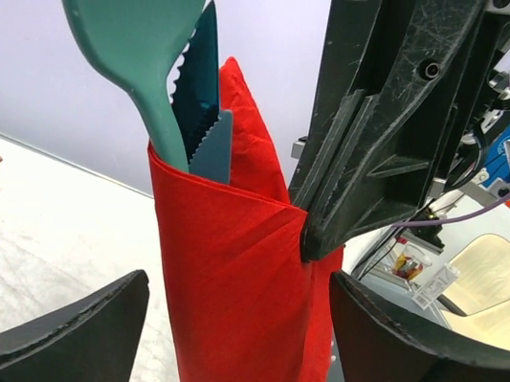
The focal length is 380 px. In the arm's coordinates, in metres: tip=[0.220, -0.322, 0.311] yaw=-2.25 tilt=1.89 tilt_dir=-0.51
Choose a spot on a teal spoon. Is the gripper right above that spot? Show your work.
Teal spoon: at (133, 40)
Going straight down, the gripper lands at: (239, 277)
Gap right in the picture ≈ -0.055 m
Gap up in the picture ≈ -0.040 m (as if seen from straight overhead; perspective puts the point's pixel above the landing spot)
Picture right, in the arm's axes = (cos(yaw), sin(yaw)) = (cos(-2.25), sin(-2.25)) = (-0.628, -0.778)
Picture up, in the arm's axes = (-sin(yaw), cos(yaw)) = (0.778, -0.628)
Move = gap right * picture right + gap up * picture up = -0.055 * (-0.628, -0.778) + (-0.040) * (0.778, -0.628) = (0.003, 0.068) m
Target = tip + move = (0.220, -0.322) + (0.003, 0.068) = (0.223, -0.254) m
Length of the move = sqrt(0.003^2 + 0.068^2) = 0.068 m
Lined up (within 0.02 m)? 0.068 >= 0.02, so no
